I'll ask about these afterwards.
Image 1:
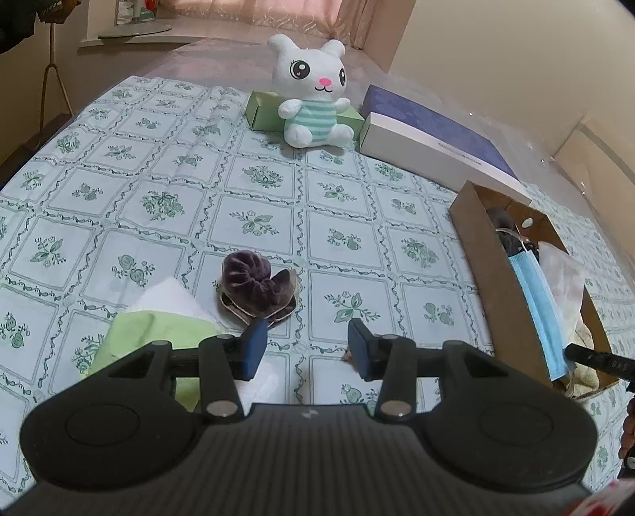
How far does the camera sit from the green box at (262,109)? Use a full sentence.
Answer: The green box at (262,109) sits 41.3 cm from the camera.
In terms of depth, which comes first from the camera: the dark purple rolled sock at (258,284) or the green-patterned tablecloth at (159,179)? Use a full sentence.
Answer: Between the green-patterned tablecloth at (159,179) and the dark purple rolled sock at (258,284), the nearer to the camera turns out to be the dark purple rolled sock.
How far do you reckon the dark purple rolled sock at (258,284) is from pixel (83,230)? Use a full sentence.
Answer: The distance from the dark purple rolled sock at (258,284) to pixel (83,230) is 19.0 cm.
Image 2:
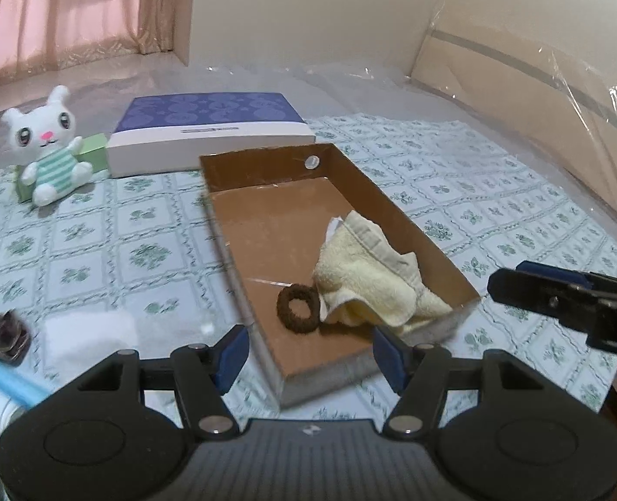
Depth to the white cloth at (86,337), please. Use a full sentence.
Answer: The estimated depth of the white cloth at (86,337) from the camera is 20.3 cm.
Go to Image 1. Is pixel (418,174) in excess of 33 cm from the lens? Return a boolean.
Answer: true
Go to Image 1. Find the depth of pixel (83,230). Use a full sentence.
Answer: In camera coordinates, pixel (83,230) has a depth of 22.7 cm.
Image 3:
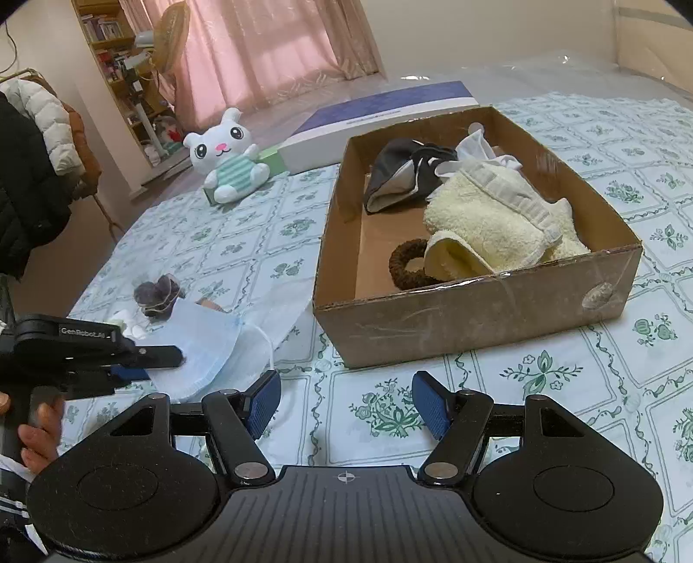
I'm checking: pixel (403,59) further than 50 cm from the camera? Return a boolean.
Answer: true
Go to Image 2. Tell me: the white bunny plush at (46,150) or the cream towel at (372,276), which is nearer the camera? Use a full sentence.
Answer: From the camera's viewpoint, the closer of the white bunny plush at (46,150) and the cream towel at (372,276) is the cream towel.
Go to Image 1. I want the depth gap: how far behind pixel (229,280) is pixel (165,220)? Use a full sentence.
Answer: The offset in depth of pixel (165,220) relative to pixel (229,280) is 6.1 cm.
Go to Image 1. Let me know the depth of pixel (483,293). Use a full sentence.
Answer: The range from the camera to pixel (483,293) is 31.7 cm.
